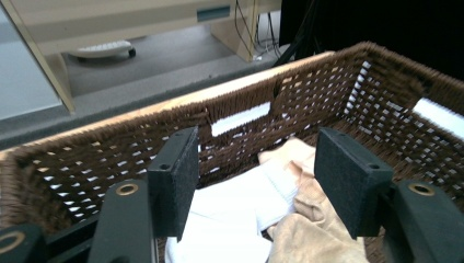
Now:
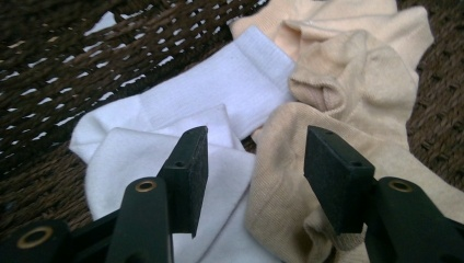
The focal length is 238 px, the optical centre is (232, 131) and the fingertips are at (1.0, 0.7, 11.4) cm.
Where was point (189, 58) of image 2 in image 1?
[230, 170]
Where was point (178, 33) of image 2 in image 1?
[229, 156]
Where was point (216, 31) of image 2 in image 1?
[248, 155]
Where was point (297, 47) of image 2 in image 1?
[299, 177]
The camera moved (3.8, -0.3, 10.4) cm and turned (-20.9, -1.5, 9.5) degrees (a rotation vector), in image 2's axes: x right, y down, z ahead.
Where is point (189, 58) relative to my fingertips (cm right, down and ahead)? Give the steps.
Same point in image 1: (230, 170)
Lens distortion: small
Corrected for the turn = (230, 170) rotated by (20.9, 1.5, -9.5) degrees = (235, 82)
Disparity in x = 235 - 189 = 46 px
Pixels from centre = 235 - 232 = 3 px
Depth = (focal length * move right - pixels from centre * move ahead) / disparity = (238 * 3.8 - 3 * 10.4) / 46 = (904.4 - 31.2) / 46 = 873.2 / 46 = 19.0 cm
Right of the camera = (x - centre x) * depth / focal length = (189 - 232) * 19.0 / 238 = -3.4 cm
Down from the camera = (y - centre y) * depth / focal length = (58 - 131) * 19.0 / 238 = -5.8 cm
Offset = (right, down, depth) - fingertips = (-3.4, -5.8, 19.0) - (1.0, 0.7, 11.4) = (-4.4, -6.5, 7.6) cm
Between the fingers? no
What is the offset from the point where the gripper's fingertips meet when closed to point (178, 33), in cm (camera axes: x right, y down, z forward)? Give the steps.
Same point in image 1: (229, 156)
Lens distortion: small
Corrected for the turn = (229, 156) rotated by (20.9, 1.5, -9.5) degrees = (232, 68)
Disparity in x = 232 - 178 = 54 px
Pixels from centre = 232 - 232 = 0 px
Depth = (focal length * move right - pixels from centre * move ahead) / disparity = (238 * 3.8 - 0 * 10.4) / 54 = (904.4 - 0) / 54 = 904.4 / 54 = 16.7 cm
Right of the camera = (x - centre x) * depth / focal length = (178 - 232) * 16.7 / 238 = -3.8 cm
Down from the camera = (y - centre y) * depth / focal length = (33 - 131) * 16.7 / 238 = -6.9 cm
Offset = (right, down, depth) - fingertips = (-3.8, -6.9, 16.7) - (1.0, 0.7, 11.4) = (-4.8, -7.6, 5.3) cm
Between the fingers? no
